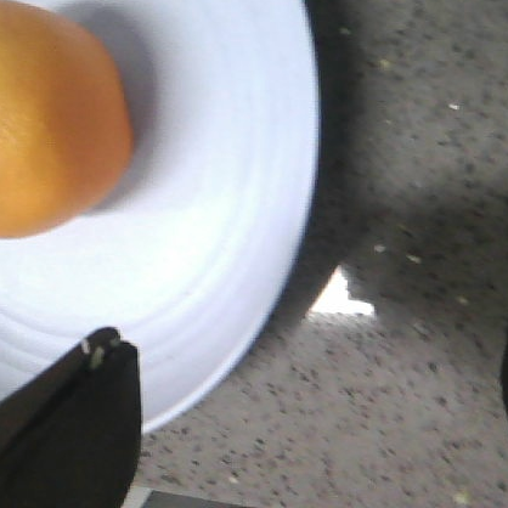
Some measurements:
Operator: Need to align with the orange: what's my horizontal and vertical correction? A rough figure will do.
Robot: 3 inches to the left and 1 inch up
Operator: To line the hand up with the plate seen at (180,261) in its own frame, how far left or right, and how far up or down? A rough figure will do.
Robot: 2 inches to the left and 1 inch down
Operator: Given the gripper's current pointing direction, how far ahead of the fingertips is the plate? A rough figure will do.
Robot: 4 inches
